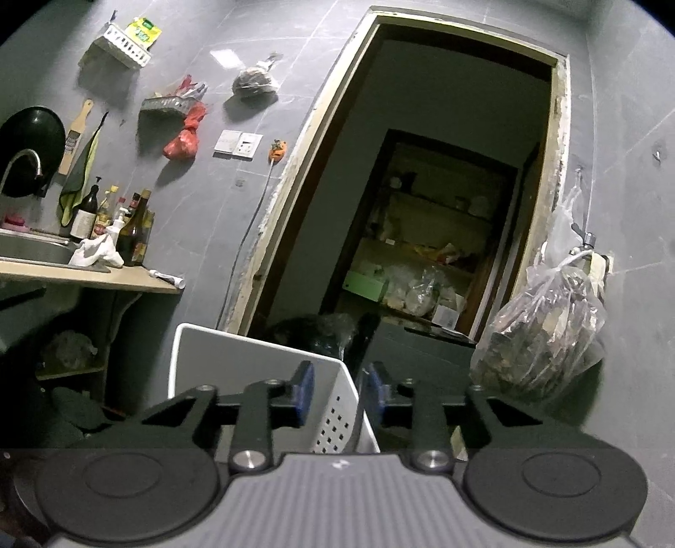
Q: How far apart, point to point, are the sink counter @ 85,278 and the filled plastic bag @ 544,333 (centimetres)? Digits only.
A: 97.4
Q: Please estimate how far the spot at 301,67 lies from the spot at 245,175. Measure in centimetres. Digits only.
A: 44.7
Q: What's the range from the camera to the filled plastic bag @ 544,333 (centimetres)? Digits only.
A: 41.6
